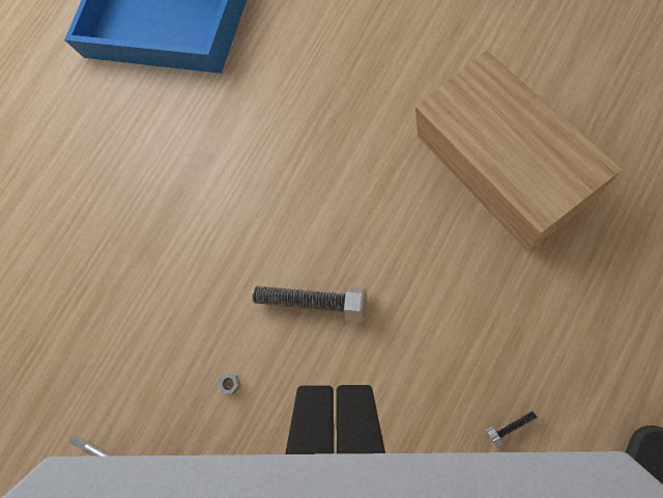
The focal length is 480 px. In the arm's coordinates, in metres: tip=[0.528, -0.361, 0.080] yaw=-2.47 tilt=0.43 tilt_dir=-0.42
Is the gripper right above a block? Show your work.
Block: at (512, 149)
Going straight down, the gripper lands at: (385, 393)
Error right in the picture ~ 0.066 m
Error up in the picture ~ 0.111 m
Picture right, in the arm's axes = (cos(yaw), sin(yaw)) = (cos(-2.47), sin(-2.47)) = (-0.783, -0.622)
Picture up, in the arm's axes = (-sin(yaw), cos(yaw)) = (0.622, -0.783)
Move = error right * picture right + error up * picture up = 0.066 * (-0.783, -0.622) + 0.111 * (0.622, -0.783) = (0.017, -0.128) m
Goal = tip + move = (0.528, -0.361) + (0.017, -0.128) = (0.545, -0.489) m
Distance to move = sqrt(0.017**2 + (-0.128)**2) = 0.129 m
Lined up (within 0.02 m)? 0.129 >= 0.02, so no
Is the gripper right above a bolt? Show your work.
Bolt: at (316, 300)
Going straight down, the gripper lands at: (385, 393)
Error right in the picture ~ -0.033 m
Error up in the picture ~ 0.047 m
Picture right, in the arm's axes = (cos(yaw), sin(yaw)) = (cos(-2.47), sin(-2.47)) = (-0.783, -0.622)
Picture up, in the arm's axes = (-sin(yaw), cos(yaw)) = (0.622, -0.783)
Move = error right * picture right + error up * picture up = -0.033 * (-0.783, -0.622) + 0.047 * (0.622, -0.783) = (0.055, -0.016) m
Goal = tip + move = (0.528, -0.361) + (0.055, -0.016) = (0.583, -0.377) m
Distance to move = sqrt(0.055**2 + (-0.016)**2) = 0.057 m
Lined up (within 0.02 m)? 0.057 >= 0.02, so no
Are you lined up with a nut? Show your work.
Nut: at (224, 384)
Going straight down, the gripper lands at: (385, 393)
Error right in the picture ~ -0.085 m
Error up in the picture ~ 0.005 m
Picture right, in the arm's axes = (cos(yaw), sin(yaw)) = (cos(-2.47), sin(-2.47)) = (-0.783, -0.622)
Picture up, in the arm's axes = (-sin(yaw), cos(yaw)) = (0.622, -0.783)
Move = error right * picture right + error up * picture up = -0.085 * (-0.783, -0.622) + 0.005 * (0.622, -0.783) = (0.070, 0.049) m
Goal = tip + move = (0.528, -0.361) + (0.070, 0.049) = (0.598, -0.312) m
Distance to move = sqrt(0.070**2 + 0.049**2) = 0.085 m
Lined up (within 0.02 m)? 0.085 >= 0.02, so no
